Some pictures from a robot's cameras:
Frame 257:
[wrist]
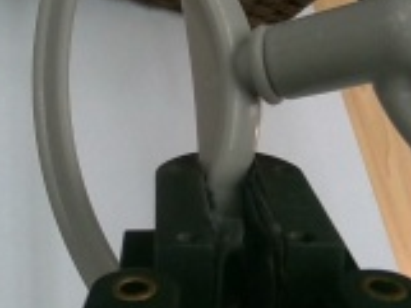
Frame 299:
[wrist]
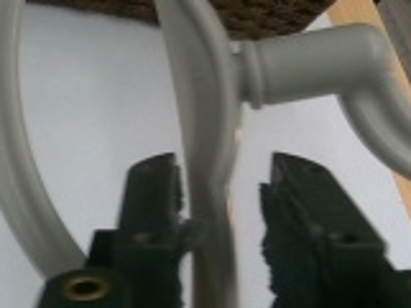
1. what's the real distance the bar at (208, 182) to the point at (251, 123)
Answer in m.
0.268 m
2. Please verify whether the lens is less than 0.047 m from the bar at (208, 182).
no
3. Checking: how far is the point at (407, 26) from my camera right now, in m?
1.789 m
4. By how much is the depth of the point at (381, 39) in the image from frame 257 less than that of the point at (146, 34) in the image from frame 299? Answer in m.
0.281 m
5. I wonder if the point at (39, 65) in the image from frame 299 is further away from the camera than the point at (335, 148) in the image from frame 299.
no
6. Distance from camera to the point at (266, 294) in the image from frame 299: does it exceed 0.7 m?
no
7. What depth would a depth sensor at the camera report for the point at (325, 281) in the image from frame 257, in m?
0.077 m
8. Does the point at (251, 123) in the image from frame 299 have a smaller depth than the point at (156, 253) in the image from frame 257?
no
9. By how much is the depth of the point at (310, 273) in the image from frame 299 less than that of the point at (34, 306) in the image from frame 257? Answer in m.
0.177 m
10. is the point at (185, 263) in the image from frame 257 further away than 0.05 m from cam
yes
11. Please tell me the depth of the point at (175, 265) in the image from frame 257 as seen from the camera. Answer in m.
0.077 m
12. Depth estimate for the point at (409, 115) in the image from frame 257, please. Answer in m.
0.085 m
